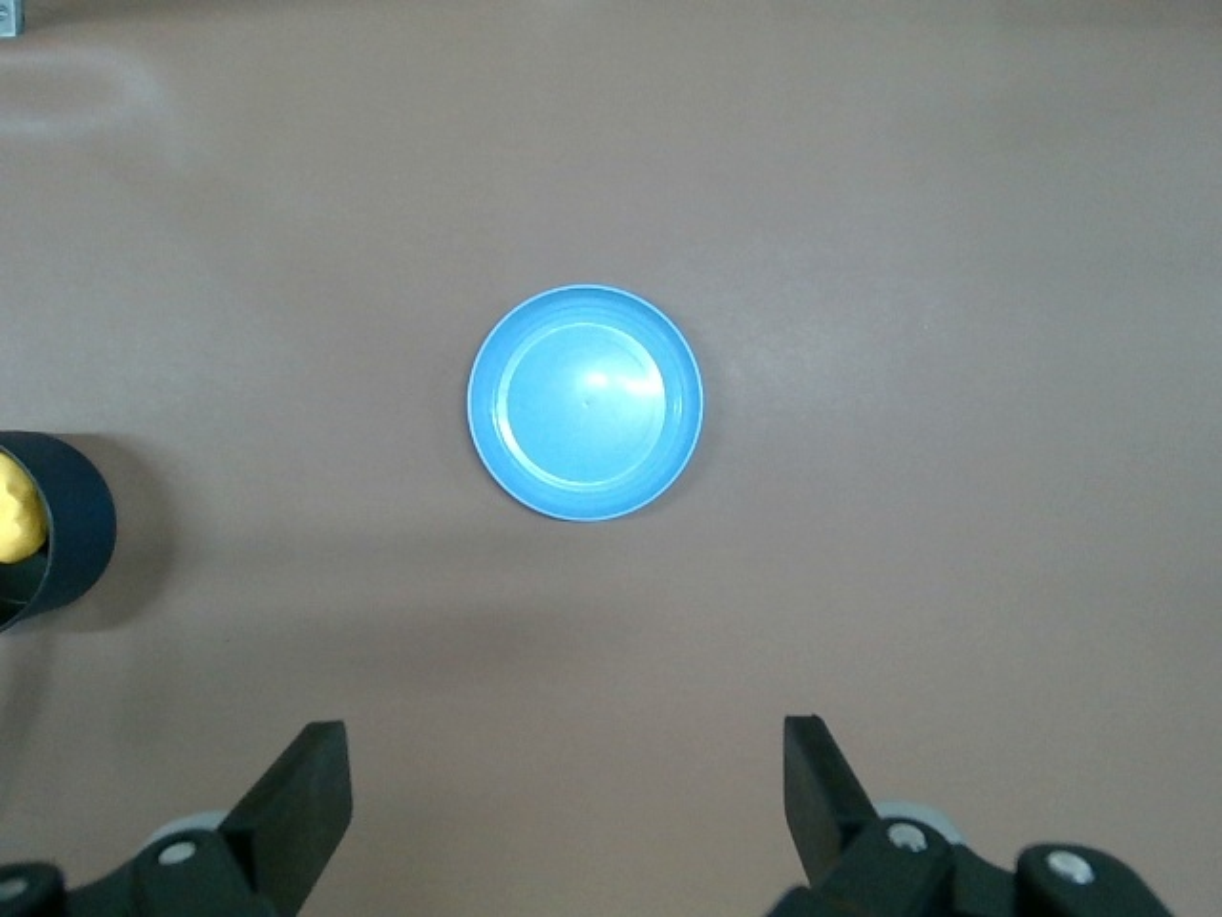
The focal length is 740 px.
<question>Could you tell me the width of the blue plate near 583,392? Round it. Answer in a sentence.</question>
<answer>Side to side, the width of the blue plate near 583,392 is about 8 in.</answer>
